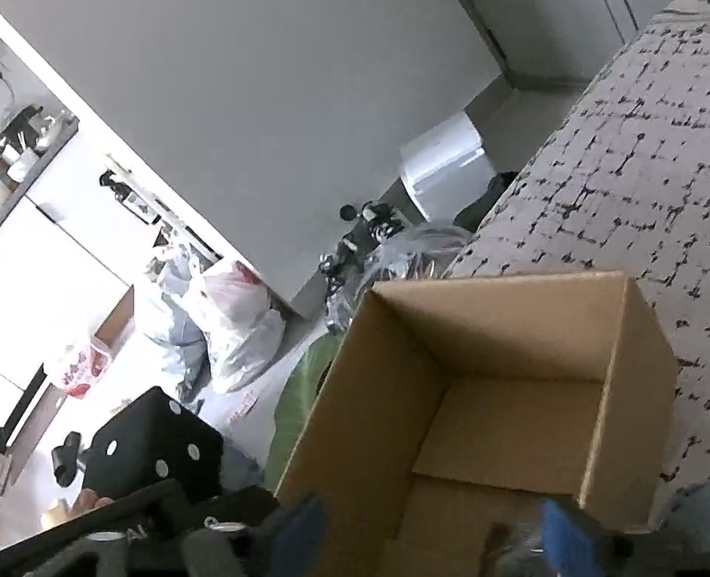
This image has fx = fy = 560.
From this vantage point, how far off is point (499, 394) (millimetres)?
318 millimetres or so.

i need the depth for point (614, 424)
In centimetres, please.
I'd say 18 centimetres.

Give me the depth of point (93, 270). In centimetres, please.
221 centimetres or so.

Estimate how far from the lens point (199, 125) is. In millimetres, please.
1157 millimetres from the camera.

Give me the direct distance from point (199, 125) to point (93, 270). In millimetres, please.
1326 millimetres

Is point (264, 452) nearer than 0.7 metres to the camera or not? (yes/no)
no

